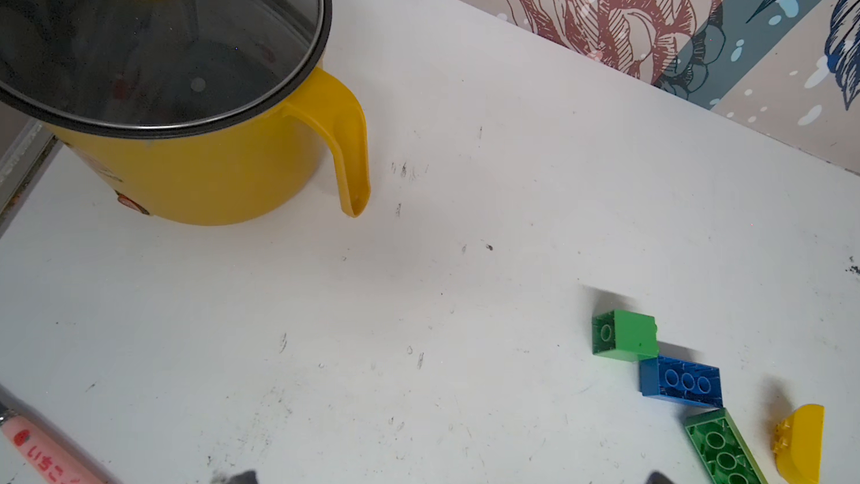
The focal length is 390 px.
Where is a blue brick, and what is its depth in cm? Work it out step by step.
Position in the image: (677, 381)
Edge pixels: (640, 373), (721, 389)
Size in the image = √((721 − 640)² + (389 − 373)²) = 83 px
Physical size ≈ 7.0 cm
Distance from the camera = focal length × physical size ÷ size in the image = 390 × 7.0 ÷ 83 = 32.9 cm
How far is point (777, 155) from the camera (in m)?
0.484
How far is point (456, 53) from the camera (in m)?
0.398
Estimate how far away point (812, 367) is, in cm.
39.3
